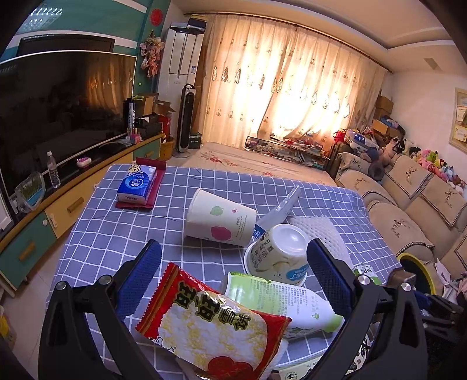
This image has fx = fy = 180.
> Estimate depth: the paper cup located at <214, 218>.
21.4 centimetres
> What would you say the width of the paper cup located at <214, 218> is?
5.6 centimetres
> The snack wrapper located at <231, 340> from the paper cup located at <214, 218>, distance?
14.1 centimetres
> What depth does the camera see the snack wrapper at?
9.5 centimetres
